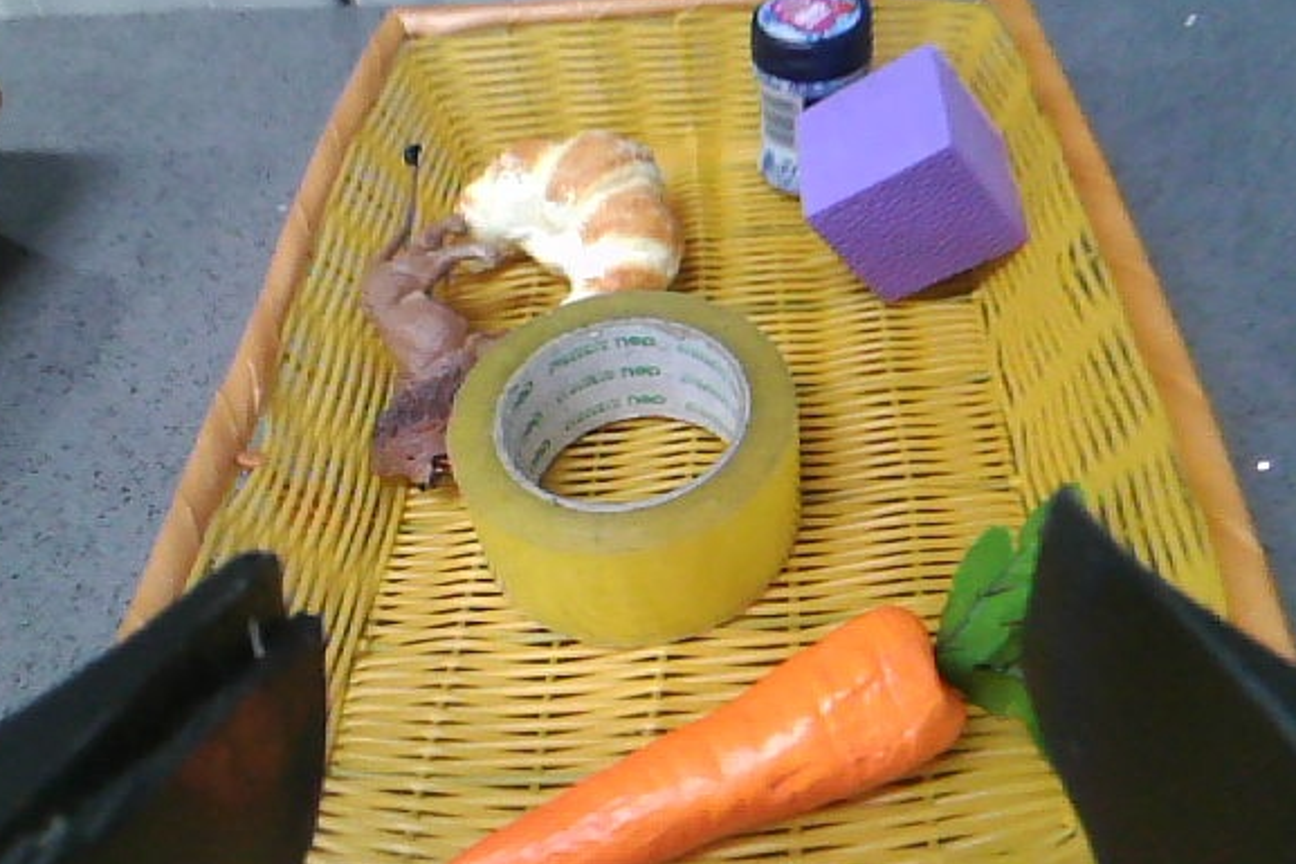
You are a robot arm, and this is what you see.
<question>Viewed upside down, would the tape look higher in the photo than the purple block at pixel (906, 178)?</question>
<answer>Yes</answer>
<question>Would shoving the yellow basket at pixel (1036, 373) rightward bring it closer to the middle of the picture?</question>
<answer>No</answer>
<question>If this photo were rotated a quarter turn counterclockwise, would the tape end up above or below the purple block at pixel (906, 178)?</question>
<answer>Below</answer>
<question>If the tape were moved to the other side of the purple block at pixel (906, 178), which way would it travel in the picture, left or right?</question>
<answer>Right</answer>
